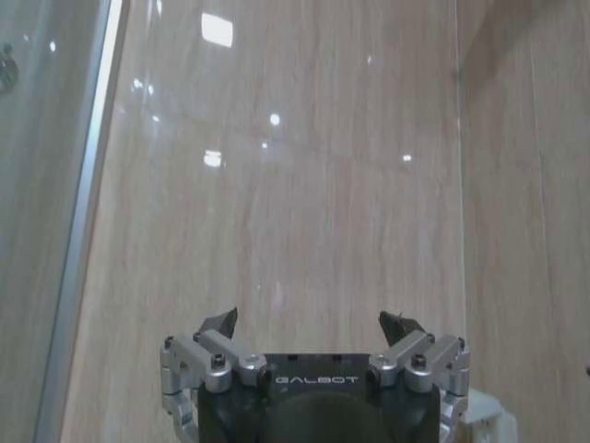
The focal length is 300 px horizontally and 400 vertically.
Is point column 458, row 115 or is point column 361, row 230 the farther one from the camera? Reply in plain English. Point column 458, row 115 is deeper.
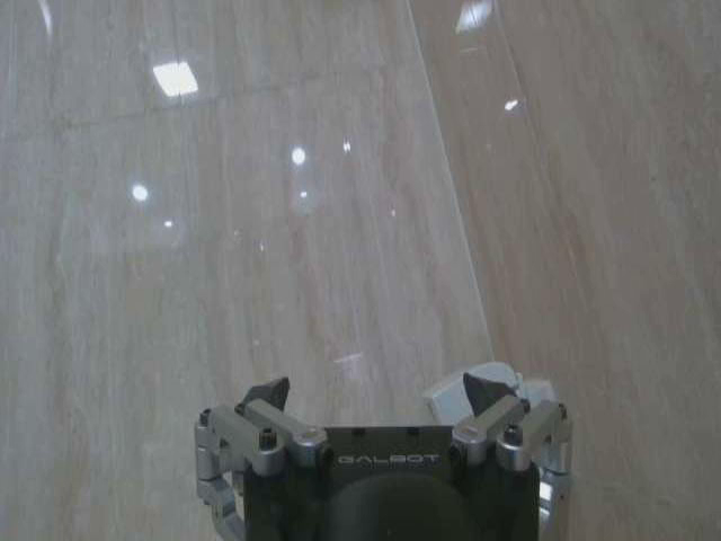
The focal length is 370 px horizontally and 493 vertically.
Is point column 620, row 348 or is point column 176, row 479 the farther one from the camera? Reply in plain English. Point column 176, row 479 is deeper.
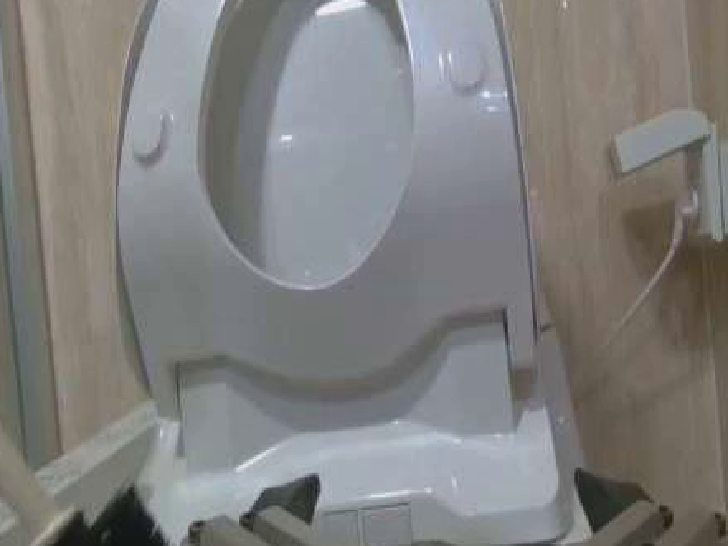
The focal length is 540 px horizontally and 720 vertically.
Is point column 448, row 225 or is point column 603, row 385 the farther one from the camera? Reply in plain English. Point column 603, row 385 is deeper.
